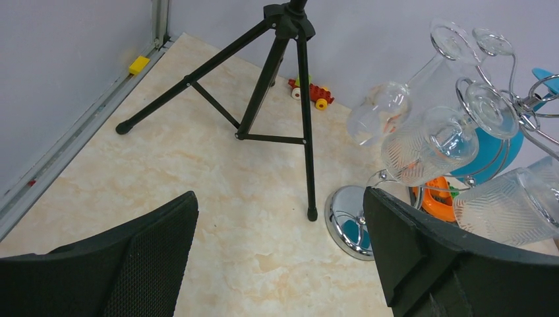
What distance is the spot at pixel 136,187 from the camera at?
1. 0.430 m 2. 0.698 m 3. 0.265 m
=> 1
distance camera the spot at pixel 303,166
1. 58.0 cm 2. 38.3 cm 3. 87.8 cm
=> 1
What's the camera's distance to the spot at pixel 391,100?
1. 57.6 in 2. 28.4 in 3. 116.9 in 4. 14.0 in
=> 4
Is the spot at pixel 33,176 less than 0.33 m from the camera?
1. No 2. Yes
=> 1
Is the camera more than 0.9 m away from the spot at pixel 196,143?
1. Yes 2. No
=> 2
